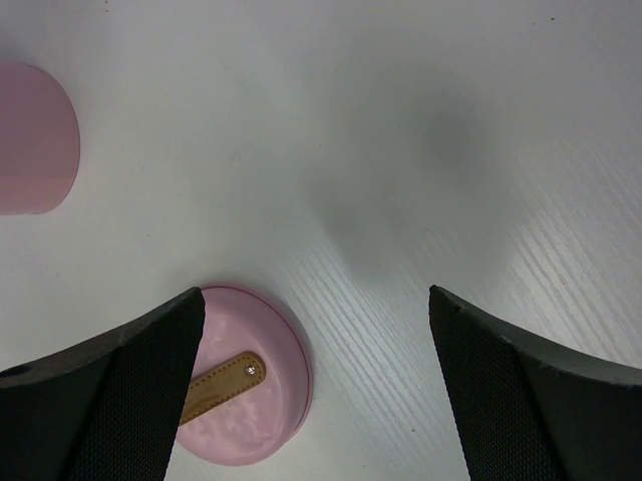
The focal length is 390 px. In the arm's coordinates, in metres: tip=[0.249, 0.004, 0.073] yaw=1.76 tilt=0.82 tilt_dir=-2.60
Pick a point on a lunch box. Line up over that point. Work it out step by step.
Lunch box: pixel (35, 135)
Where the gripper would land: (357, 267)
Offset right in the image ≈ -0.194 m
Offset up in the image ≈ 0.076 m
Image right, in the arm's axes = (cos(yaw), sin(yaw)) = (cos(1.76), sin(1.76)) = (-0.188, 0.982)
Image up, in the arm's axes = (-sin(yaw), cos(yaw)) = (-0.982, -0.188)
Move = offset right × image right + offset up × image up = -0.194 × (-0.188, 0.982) + 0.076 × (-0.982, -0.188) = (-0.038, -0.205) m
Goal = tip + move = (0.249, 0.004) + (-0.038, -0.205) = (0.211, -0.201) m
Distance to move = √((-0.038)² + (-0.205)²) = 0.208 m
Lined up before the move (within 0.02 m)? 0.208 ≥ 0.02, so no
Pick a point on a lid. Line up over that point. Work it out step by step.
Lid: pixel (252, 401)
Where the gripper would land: (357, 267)
Offset right in the image ≈ -0.054 m
Offset up in the image ≈ -0.074 m
Image right, in the arm's axes = (cos(yaw), sin(yaw)) = (cos(1.76), sin(1.76)) = (-0.188, 0.982)
Image up, in the arm's axes = (-sin(yaw), cos(yaw)) = (-0.982, -0.188)
Move = offset right × image right + offset up × image up = -0.054 × (-0.188, 0.982) + (-0.074) × (-0.982, -0.188) = (0.083, -0.039) m
Goal = tip + move = (0.249, 0.004) + (0.083, -0.039) = (0.332, -0.035) m
Distance to move = √(0.083² + (-0.039)²) = 0.092 m
Lined up before the move (within 0.02 m)? 0.092 ≥ 0.02, so no
